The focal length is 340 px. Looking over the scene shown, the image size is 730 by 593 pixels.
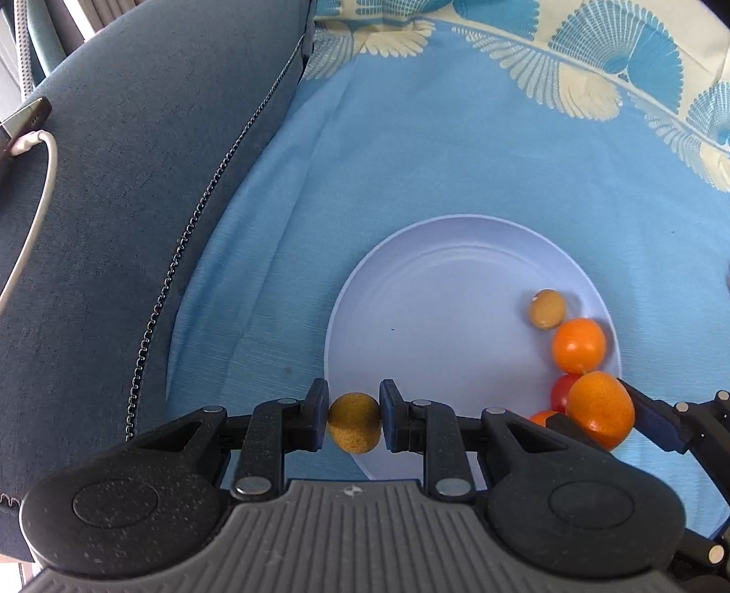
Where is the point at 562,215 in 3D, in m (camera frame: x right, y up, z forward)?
(0.177, 0.077, 0.245)

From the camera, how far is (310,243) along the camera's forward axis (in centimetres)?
24.0

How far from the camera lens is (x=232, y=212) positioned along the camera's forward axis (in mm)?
235

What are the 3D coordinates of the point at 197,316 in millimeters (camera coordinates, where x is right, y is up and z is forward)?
(-109, -8, 215)

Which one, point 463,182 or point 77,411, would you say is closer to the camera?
point 77,411

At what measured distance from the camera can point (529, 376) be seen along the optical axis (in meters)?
0.192

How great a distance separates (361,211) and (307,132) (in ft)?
0.323

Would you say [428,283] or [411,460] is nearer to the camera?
[411,460]

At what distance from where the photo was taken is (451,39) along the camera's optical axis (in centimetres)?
31.6

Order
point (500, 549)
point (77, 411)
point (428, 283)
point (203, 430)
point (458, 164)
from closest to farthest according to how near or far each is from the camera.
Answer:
point (500, 549), point (203, 430), point (77, 411), point (428, 283), point (458, 164)

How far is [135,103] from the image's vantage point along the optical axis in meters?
0.142

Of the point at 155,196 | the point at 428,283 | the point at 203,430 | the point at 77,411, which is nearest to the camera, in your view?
the point at 203,430

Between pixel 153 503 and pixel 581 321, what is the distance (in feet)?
0.731

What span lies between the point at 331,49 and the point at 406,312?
0.359 m

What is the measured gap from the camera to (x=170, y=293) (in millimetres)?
198

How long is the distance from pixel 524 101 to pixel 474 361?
0.973 ft

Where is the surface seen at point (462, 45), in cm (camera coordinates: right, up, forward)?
(13.1, 32.0, 31.3)

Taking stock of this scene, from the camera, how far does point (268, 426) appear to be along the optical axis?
0.086 meters

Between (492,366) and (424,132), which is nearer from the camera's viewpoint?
(492,366)

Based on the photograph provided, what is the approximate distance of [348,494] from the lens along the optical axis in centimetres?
6.1

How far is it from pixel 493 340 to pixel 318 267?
0.126 m

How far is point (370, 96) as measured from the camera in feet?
0.958

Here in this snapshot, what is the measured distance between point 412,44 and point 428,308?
34.4 cm
